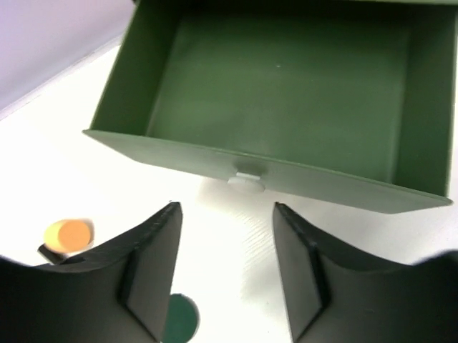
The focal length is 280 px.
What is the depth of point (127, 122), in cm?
18.6
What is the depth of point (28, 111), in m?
0.42
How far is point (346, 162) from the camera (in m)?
0.18
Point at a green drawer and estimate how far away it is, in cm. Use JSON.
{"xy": [322, 98], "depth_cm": 19.4}
